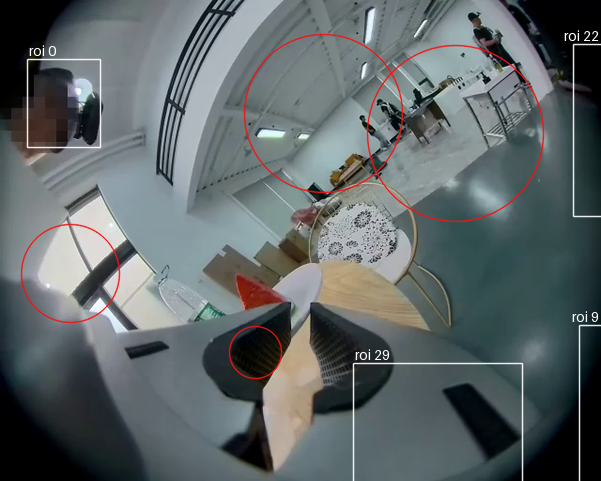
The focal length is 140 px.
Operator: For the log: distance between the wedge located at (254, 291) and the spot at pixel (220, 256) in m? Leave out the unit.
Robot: 2.43
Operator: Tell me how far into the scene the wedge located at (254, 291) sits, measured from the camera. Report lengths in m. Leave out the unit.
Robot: 0.13
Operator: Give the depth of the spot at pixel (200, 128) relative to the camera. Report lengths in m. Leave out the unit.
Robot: 1.25
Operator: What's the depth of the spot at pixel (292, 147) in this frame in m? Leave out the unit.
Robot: 5.25
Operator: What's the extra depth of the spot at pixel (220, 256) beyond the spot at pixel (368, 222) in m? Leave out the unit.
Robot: 1.58
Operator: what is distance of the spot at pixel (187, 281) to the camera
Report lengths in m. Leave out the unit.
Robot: 1.81
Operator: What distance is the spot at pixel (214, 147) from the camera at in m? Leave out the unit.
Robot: 1.98
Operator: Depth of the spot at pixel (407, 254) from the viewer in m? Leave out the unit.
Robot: 0.42
